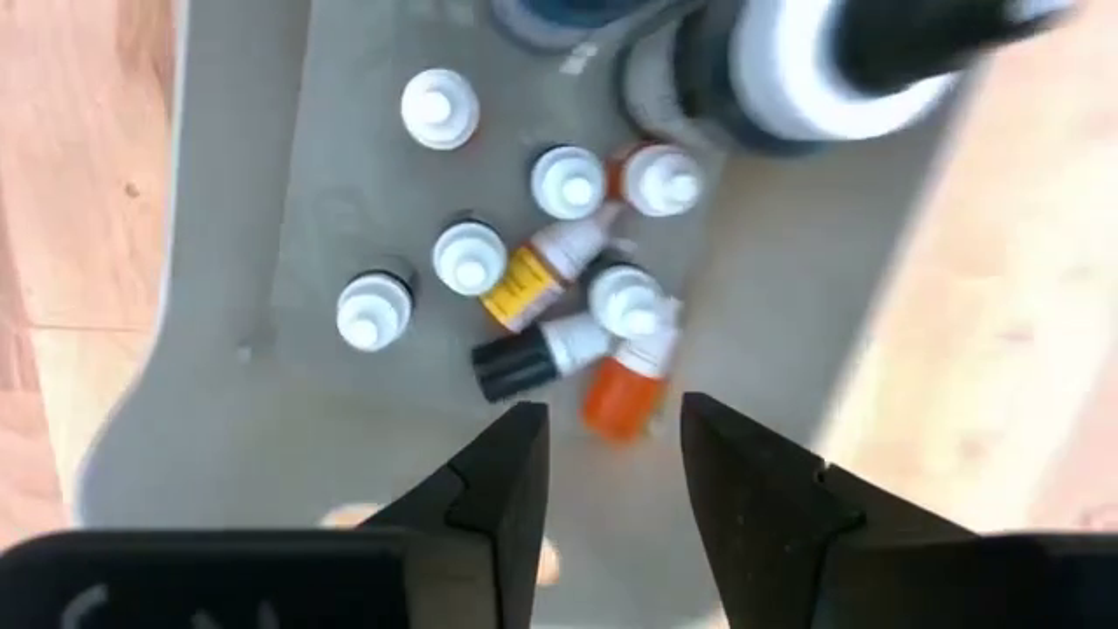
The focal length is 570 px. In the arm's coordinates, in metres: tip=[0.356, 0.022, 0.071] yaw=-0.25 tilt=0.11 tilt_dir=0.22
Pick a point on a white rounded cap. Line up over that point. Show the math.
White rounded cap: at (467, 254)
Going straight down, the gripper lands at: (576, 315)
Offset right in the image ≈ -0.030 m
Offset up in the image ≈ 0.024 m
Image right, in the arm's axes = (cos(yaw), sin(yaw)) = (cos(-0.25), sin(-0.25)) = (0.969, -0.247)
Image up, in the arm's axes = (-sin(yaw), cos(yaw)) = (0.247, 0.969)
Move = offset right · image right + offset up · image up = -0.030 · (0.969, -0.247) + 0.024 · (0.247, 0.969) = (-0.023, 0.031) m
Target = tip + move = (0.356, 0.022) + (-0.023, 0.031) = (0.333, 0.053) m
Distance to move = √((-0.023)² + 0.031²) = 0.039 m
Already lined up (within 0.02 m)? 0.039 ≥ 0.02, so no
